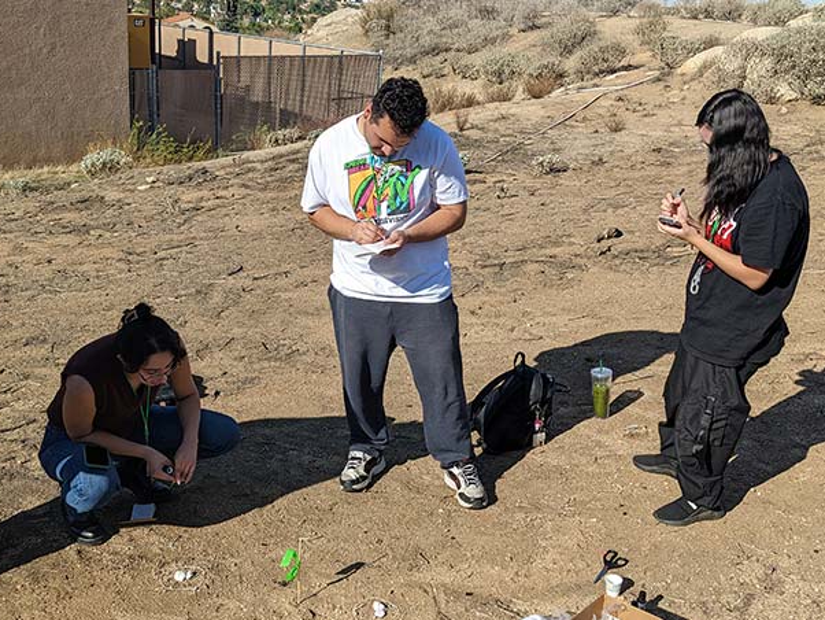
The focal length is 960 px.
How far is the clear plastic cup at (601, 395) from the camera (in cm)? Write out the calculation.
Opposite edges: (601, 365), (601, 418)
Actual size across the view ≈ 28.1 cm
Size in the image = 418 − 365 = 53 px
Distance = focal length × actual size ÷ size in the image = 960 × 28.1 ÷ 53 = 509.0 cm
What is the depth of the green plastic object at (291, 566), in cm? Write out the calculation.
Opposite edges: (293, 549), (285, 584)
Actual size across the view ≈ 13.8 cm
Size in the image = √((293 − 285)² + (584 − 549)²) = 36 px
Distance = focal length × actual size ÷ size in the image = 960 × 13.8 ÷ 36 = 368.0 cm
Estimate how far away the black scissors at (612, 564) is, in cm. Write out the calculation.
Opposite edges: (592, 581), (628, 560)
Actual size across the view ≈ 16.4 cm
Size in the image = √((628 − 592)² + (581 − 560)²) = 42 px
Distance = focal length × actual size ÷ size in the image = 960 × 16.4 ÷ 42 = 374.9 cm
